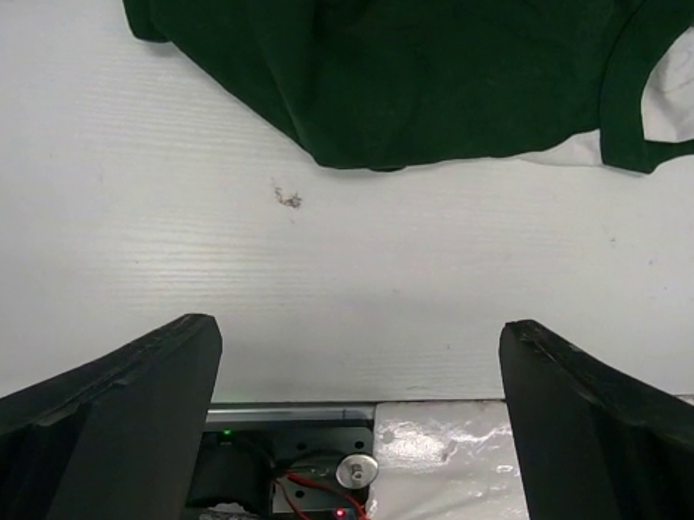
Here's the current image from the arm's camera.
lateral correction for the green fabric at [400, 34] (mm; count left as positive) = -15
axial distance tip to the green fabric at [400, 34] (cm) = 17.6
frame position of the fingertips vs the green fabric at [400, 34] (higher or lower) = lower
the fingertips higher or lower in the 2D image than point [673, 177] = lower
